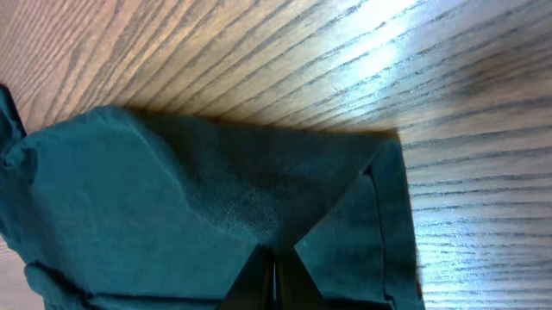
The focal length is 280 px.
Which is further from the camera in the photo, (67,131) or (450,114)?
(67,131)

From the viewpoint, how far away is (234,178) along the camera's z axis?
0.486 ft

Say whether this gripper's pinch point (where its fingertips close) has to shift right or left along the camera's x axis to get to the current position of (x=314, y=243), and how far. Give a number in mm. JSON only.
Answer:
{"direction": "right", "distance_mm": 23}

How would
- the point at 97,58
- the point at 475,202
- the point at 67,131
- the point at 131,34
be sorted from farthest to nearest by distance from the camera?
the point at 67,131, the point at 97,58, the point at 131,34, the point at 475,202

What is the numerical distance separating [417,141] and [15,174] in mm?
417

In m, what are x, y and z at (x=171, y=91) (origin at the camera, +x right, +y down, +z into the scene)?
(-0.063, -0.038, 0.172)

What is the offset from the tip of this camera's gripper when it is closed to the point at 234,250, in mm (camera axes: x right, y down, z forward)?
(-27, 32, 98)

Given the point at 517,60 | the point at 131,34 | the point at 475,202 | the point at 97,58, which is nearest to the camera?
the point at 517,60

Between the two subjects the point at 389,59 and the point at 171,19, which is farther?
the point at 171,19

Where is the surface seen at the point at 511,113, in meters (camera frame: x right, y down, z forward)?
(0.084, -0.014, 0.097)

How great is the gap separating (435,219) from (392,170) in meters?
0.028

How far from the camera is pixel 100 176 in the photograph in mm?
244

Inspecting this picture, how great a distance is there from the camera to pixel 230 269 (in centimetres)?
20.1

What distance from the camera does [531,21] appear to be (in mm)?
87

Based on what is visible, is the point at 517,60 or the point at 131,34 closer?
the point at 517,60

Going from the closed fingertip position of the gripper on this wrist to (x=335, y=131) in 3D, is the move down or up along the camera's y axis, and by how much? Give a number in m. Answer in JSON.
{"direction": "up", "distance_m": 0.045}

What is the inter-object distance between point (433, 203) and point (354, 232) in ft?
0.129

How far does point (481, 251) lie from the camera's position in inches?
4.61

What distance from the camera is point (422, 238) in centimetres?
12.8

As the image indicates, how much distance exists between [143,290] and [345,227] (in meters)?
0.236

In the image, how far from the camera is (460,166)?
0.362 feet

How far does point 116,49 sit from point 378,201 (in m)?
0.184

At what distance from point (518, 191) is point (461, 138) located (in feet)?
0.094

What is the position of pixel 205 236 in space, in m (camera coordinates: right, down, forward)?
(-0.049, 0.060, 0.202)

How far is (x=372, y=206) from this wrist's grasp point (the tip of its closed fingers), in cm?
6.1

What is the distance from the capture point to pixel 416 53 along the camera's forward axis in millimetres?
105

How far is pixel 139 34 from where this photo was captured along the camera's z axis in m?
0.169
